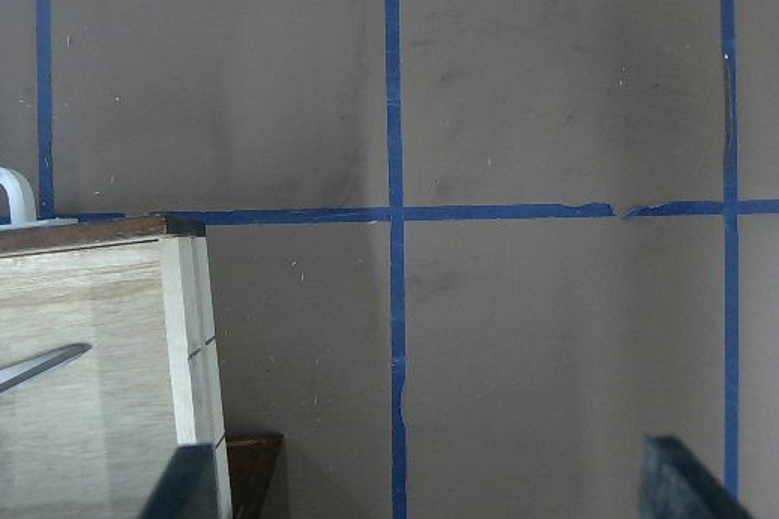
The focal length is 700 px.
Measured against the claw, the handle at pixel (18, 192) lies left.
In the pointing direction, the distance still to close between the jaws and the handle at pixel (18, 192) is 27 cm.
